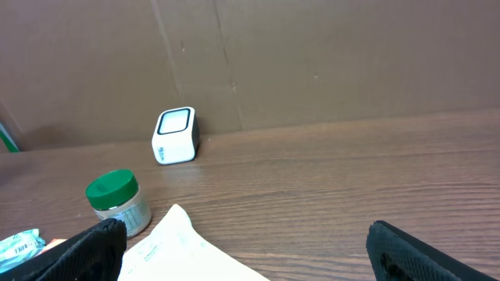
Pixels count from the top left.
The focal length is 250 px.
The teal packet at [23, 245]: lateral and vertical shift needed to align the TCP? (Unit: millimetres) -> left 323 mm / down 217 mm
How far ahead along the tool axis is the teal packet at [23, 245] from the TCP? (Unit: millimetres) -> 191 mm
